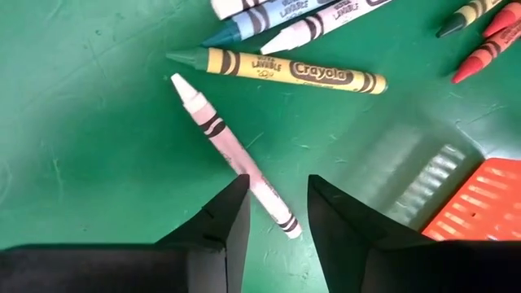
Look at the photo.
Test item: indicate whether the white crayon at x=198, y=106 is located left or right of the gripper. I'm going with left.
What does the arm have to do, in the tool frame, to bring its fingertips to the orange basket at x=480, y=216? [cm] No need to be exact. The gripper should go 11 centimeters right, 3 centimeters down and 2 centimeters forward.
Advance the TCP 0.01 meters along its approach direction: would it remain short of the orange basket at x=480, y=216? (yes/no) yes
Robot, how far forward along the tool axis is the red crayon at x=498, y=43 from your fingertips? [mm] 43 millimeters.
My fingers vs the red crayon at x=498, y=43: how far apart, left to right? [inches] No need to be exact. Best guess: 4 inches right.
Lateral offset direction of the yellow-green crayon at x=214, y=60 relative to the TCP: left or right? Left, I think.
